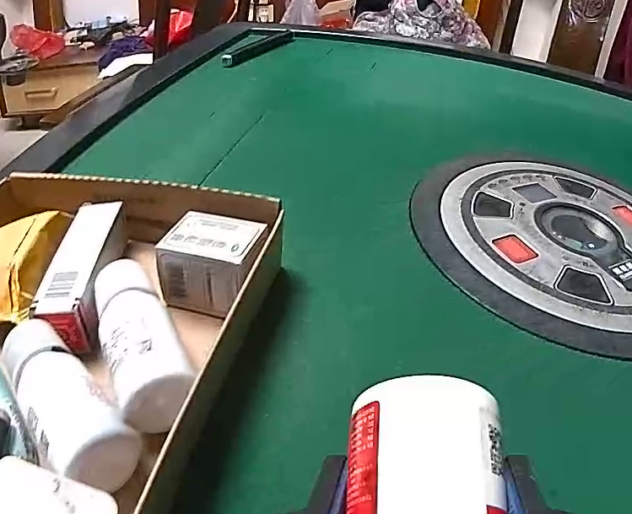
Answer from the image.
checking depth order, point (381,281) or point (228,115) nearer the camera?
point (381,281)
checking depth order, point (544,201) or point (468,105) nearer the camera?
point (544,201)
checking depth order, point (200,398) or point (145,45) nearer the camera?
point (200,398)
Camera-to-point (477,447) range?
93 millimeters
